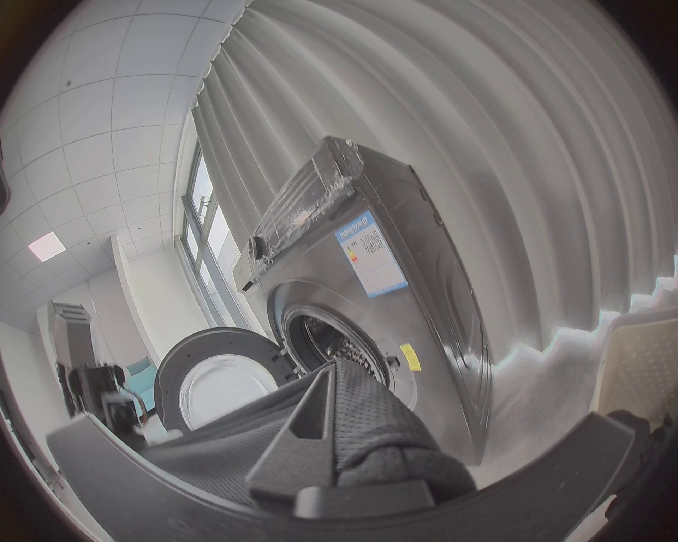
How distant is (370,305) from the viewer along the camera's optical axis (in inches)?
10.98

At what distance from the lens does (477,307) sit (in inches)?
20.10

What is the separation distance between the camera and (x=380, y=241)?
230 mm

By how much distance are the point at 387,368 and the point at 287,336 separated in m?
0.318

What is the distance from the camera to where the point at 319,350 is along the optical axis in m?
0.586

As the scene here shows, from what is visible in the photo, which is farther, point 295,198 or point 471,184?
point 471,184

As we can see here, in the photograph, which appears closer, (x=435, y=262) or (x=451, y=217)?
(x=435, y=262)

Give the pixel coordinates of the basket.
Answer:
[638,360]

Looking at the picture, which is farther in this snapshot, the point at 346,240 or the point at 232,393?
the point at 232,393

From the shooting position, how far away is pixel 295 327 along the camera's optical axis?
522mm

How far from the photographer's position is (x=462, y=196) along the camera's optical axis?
50.6 centimetres

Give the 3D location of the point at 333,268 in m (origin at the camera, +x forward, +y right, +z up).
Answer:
(0.297, -0.009, 0.003)

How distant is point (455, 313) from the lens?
30.2cm

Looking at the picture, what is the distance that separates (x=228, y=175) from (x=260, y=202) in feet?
1.362

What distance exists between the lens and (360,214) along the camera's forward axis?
233 millimetres

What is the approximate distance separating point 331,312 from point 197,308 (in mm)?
4132

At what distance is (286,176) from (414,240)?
834mm

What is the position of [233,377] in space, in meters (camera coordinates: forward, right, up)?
(0.454, -0.316, -0.321)

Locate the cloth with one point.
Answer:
(380, 423)
